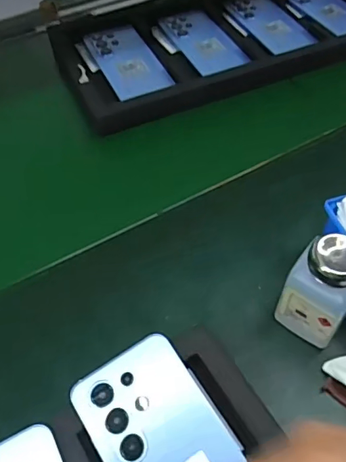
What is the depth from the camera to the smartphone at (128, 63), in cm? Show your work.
Edges: (83, 37), (174, 84)
True size across the view ≈ 14.0 cm
Size in pixels = √((174 − 83)² + (84 − 37)²) = 102 px
Focal length ≈ 480 px
Depth = focal length × true size / size in pixels = 480 × 14.0 / 102 = 65.9 cm
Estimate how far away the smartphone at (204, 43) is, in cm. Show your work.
Edges: (158, 20), (249, 61)
True size across the view ≈ 14.5 cm
Size in pixels = √((249 − 158)² + (61 − 20)²) = 100 px
Depth = focal length × true size / size in pixels = 480 × 14.5 / 100 = 69.6 cm
